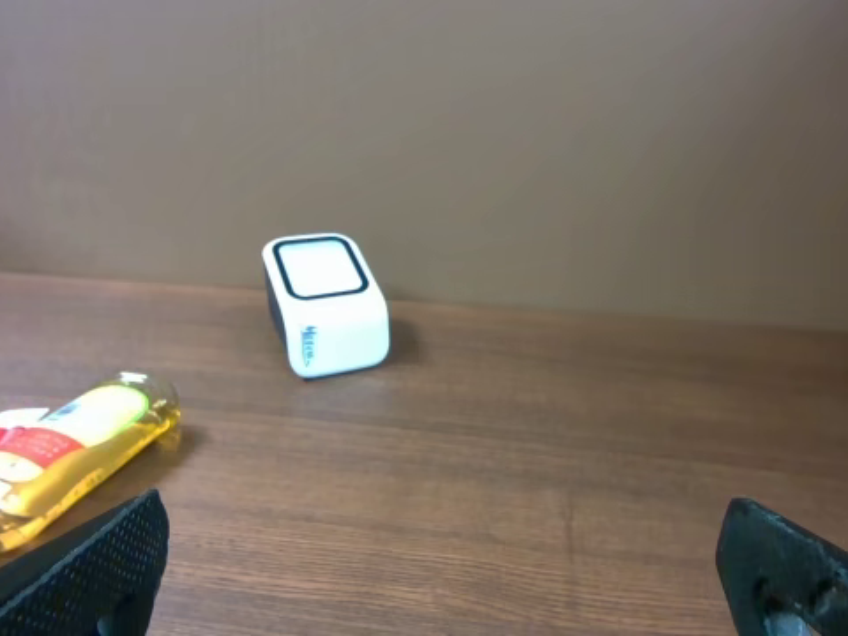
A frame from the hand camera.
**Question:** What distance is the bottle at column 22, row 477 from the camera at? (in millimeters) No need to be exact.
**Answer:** approximately 306 mm

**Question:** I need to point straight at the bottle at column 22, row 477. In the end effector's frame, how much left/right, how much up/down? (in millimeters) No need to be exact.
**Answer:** left 228 mm, down 135 mm

